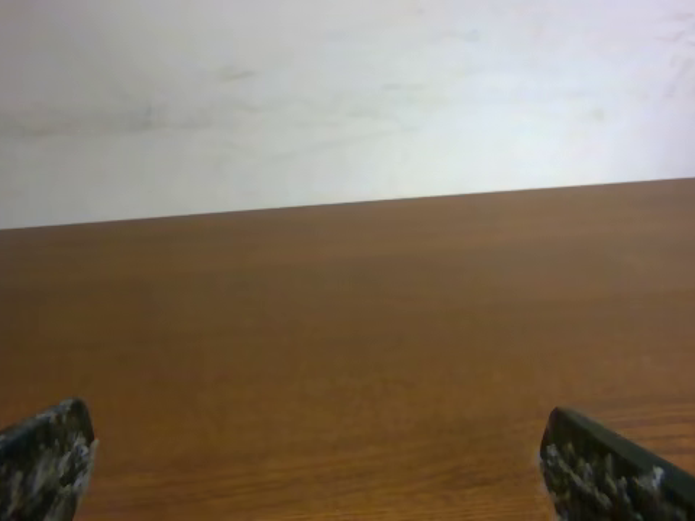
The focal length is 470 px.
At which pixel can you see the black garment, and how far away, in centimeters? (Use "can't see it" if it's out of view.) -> can't see it
Along the viewing direction, how far away is point x=398, y=447? -> Depth: 29 cm.
What is the direct line distance between point x=552, y=235 and the pale wall near x=326, y=100? (Use "can't see it" if it's out of view.) -> ~31 cm
